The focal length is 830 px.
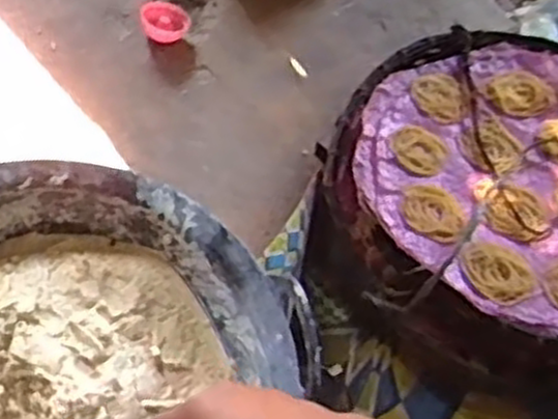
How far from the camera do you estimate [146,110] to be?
1.00 meters

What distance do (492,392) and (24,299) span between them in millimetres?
488

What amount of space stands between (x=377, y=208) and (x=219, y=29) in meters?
0.35

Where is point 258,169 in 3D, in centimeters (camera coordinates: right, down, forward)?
(-2.7, -4.6, 98.8)

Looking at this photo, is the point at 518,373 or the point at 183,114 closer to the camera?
the point at 518,373

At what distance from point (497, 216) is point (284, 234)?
0.740ft

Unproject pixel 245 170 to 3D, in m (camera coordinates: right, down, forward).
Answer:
(-0.041, -0.045, 0.987)

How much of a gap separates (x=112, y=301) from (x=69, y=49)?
1.334 ft

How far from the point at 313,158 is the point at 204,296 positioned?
0.27 metres

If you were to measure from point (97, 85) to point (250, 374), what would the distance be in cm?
45.0

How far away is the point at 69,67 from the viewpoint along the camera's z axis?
39.91 inches

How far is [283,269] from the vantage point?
2.727 feet

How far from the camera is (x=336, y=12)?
3.697 feet

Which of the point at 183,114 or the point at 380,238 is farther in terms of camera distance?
the point at 183,114

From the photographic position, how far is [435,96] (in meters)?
0.97

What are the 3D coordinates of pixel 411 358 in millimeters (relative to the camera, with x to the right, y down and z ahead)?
(136, 157, 898)

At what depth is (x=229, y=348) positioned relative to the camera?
765 mm

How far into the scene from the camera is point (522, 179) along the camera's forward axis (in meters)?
0.93

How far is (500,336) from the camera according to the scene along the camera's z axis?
2.823 feet

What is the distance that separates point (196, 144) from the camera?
992mm
